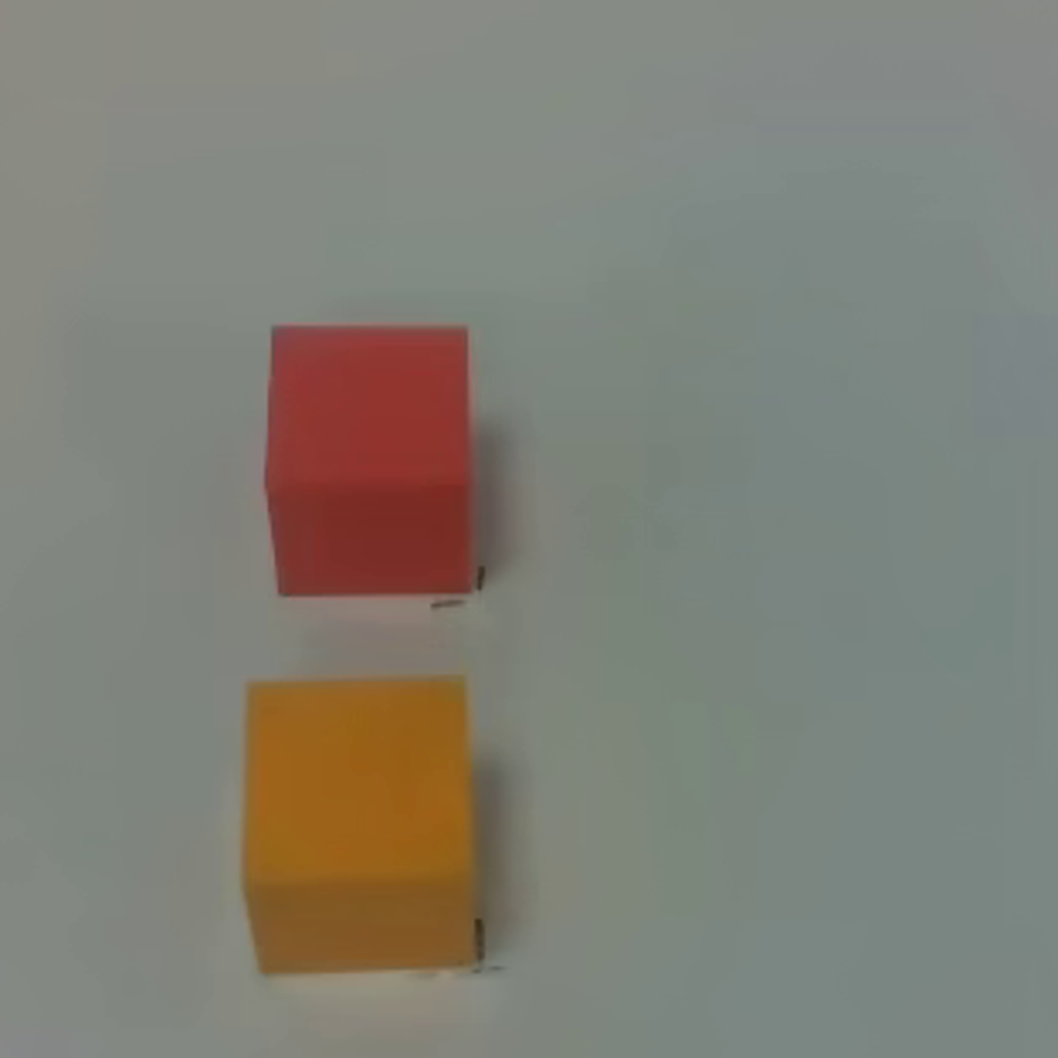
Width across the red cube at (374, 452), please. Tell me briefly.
My estimate is 41 mm.
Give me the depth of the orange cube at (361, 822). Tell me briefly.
Approximately 364 mm.
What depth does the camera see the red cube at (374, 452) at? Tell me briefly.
It's about 412 mm away.
